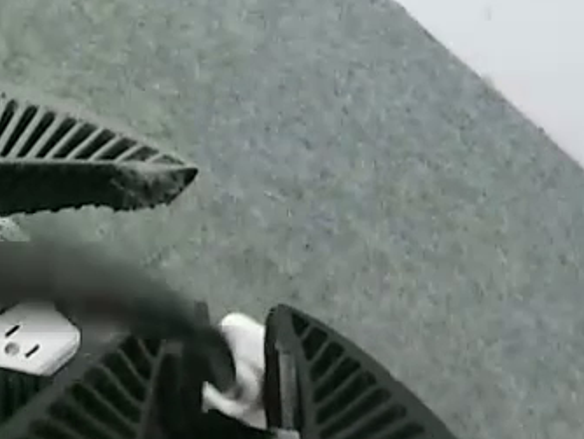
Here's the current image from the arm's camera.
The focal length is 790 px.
What's the camera depth reading for the spot at pixel <0, 172>? I need it in millimetres. Leave out the unit.
148
what depth is the spot at pixel <214, 44> at
I need it in millimetres. Leave out the unit.
440
Answer this for the image: the spot at pixel <345, 86> closer to the camera than the spot at pixel <451, 410>? Return a boolean.
False
